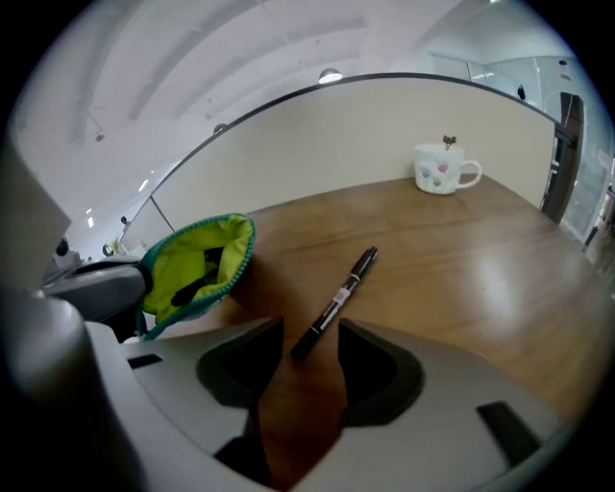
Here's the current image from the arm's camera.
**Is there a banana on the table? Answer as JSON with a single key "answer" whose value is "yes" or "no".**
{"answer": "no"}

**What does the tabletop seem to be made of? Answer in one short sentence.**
It seems to be made of wood.

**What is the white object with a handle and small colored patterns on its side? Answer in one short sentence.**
It is a mug.

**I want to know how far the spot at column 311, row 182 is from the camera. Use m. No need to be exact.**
0.37 m

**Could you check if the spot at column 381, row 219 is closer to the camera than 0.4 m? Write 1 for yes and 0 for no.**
1

